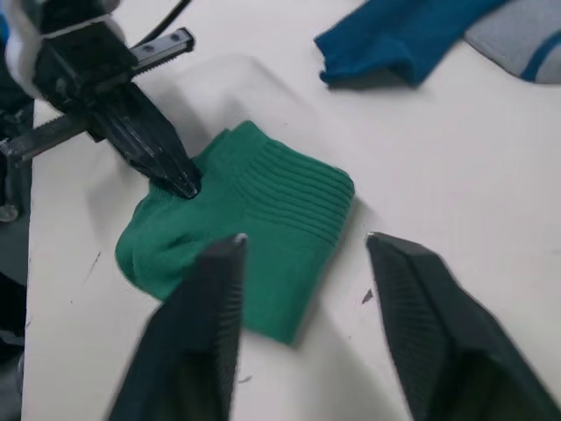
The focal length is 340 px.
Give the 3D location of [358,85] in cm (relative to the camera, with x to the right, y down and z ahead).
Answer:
(5.3, -8.3, 23.2)

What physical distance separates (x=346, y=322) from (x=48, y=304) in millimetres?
164

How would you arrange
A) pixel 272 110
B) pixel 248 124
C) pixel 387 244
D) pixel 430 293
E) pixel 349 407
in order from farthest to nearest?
pixel 272 110 > pixel 248 124 > pixel 349 407 > pixel 387 244 > pixel 430 293

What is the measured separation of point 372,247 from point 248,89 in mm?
196

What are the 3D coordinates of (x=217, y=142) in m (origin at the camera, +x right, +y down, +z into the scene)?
(-0.036, -0.038, 0.196)

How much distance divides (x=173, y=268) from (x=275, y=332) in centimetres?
5.6

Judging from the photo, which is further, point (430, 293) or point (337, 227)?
point (337, 227)

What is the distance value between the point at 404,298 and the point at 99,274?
6.95 inches

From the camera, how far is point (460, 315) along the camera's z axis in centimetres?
6.2

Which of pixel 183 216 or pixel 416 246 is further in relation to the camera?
pixel 183 216

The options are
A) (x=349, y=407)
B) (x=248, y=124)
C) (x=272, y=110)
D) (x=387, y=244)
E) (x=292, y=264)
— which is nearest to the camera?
(x=387, y=244)

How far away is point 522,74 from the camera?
0.652 ft

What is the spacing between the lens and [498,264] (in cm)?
14.4

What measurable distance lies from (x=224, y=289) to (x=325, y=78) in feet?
0.651

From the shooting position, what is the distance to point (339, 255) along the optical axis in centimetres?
16.3

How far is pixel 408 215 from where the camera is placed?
0.167m

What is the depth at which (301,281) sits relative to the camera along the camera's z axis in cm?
15.0

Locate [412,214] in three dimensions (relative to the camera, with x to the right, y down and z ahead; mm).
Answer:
(64, 3, 166)

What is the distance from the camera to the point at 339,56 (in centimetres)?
24.4

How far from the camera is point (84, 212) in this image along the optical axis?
0.227 meters

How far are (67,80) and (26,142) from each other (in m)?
0.046

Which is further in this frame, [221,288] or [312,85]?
[312,85]

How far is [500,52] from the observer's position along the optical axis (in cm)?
21.0
